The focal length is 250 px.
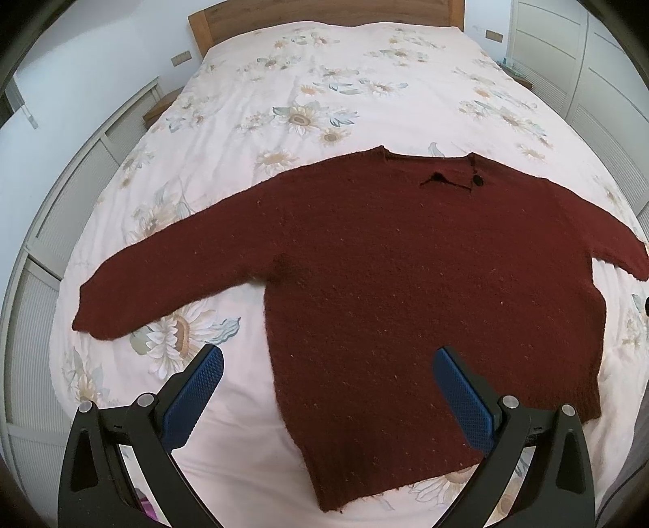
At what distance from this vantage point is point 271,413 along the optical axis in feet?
0.75

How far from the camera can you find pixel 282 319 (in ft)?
0.89

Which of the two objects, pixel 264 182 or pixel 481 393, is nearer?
pixel 481 393

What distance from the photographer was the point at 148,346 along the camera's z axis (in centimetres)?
27.4

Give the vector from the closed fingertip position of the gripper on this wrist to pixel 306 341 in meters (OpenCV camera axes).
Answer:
(-0.020, 0.037, 0.126)

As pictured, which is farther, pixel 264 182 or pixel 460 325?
pixel 264 182

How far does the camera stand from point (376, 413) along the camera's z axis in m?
0.21

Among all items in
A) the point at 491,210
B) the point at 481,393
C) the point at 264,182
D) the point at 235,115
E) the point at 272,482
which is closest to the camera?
the point at 481,393

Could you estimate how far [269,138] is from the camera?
45.2 centimetres

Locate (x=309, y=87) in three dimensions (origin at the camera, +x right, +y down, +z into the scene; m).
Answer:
(-0.047, -0.546, 0.583)

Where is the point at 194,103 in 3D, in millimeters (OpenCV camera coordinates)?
(-499, -644, 686)

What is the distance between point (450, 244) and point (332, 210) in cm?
16.4

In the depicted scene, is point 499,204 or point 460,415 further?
point 499,204

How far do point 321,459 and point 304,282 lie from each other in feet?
0.64

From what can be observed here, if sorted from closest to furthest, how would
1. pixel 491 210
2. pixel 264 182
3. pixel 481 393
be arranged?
1. pixel 481 393
2. pixel 491 210
3. pixel 264 182

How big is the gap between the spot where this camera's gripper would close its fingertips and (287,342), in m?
0.14

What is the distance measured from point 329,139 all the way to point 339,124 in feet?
0.21

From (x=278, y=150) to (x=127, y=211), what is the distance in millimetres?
364

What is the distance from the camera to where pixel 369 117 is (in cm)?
45.5

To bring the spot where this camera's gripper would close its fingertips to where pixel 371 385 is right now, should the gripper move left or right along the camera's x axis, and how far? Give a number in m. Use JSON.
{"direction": "right", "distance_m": 0.046}

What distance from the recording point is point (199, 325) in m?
0.28

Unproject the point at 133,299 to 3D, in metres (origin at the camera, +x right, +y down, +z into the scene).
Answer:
(-0.299, 0.039, 0.303)

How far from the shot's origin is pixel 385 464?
187mm

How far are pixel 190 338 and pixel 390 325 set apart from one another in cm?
23.9

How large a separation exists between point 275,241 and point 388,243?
0.14 m

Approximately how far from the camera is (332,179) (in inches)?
13.89

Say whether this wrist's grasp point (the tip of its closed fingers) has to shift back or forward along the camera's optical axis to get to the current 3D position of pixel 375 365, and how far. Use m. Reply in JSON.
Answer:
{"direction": "forward", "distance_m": 0.108}
